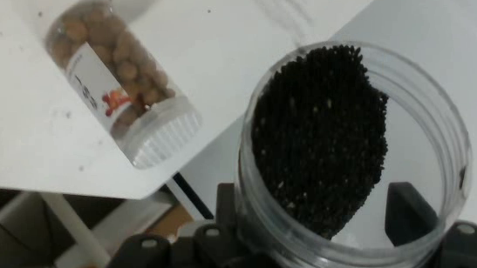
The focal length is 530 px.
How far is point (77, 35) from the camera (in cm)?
39.2
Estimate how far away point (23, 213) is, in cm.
136.4
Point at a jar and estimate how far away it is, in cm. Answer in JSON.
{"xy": [120, 82], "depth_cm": 37.9}
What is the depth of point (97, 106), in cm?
38.7
